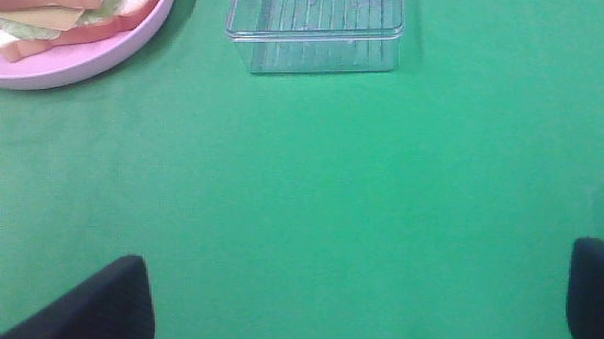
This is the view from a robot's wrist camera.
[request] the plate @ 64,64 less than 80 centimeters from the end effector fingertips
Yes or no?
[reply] Yes
